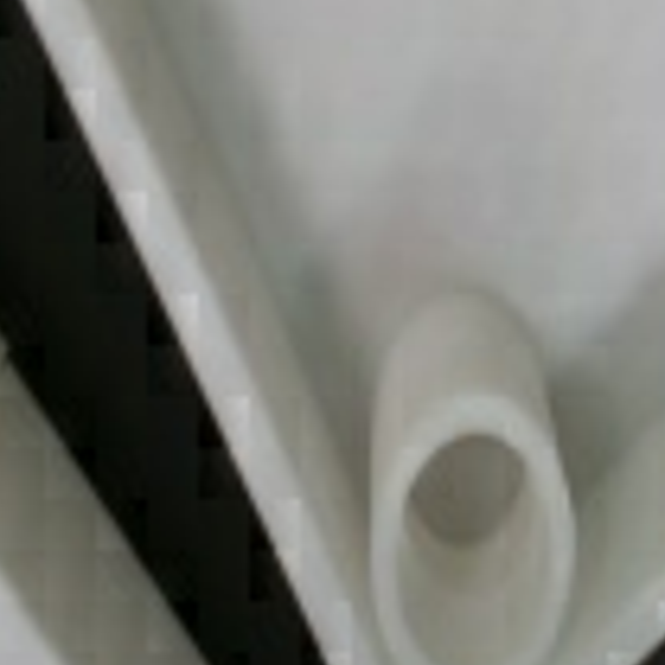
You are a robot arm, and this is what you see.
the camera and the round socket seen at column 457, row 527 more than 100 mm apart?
yes
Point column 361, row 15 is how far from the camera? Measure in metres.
Roughly 0.168 m.
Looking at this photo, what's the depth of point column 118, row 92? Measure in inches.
Close to 5.7 in.
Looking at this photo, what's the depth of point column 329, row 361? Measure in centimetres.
Estimated at 18.1 cm.
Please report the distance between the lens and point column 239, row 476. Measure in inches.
The camera is 7.4 in from point column 239, row 476.
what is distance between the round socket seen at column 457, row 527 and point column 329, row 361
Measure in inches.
Somewhere around 1.2 in.
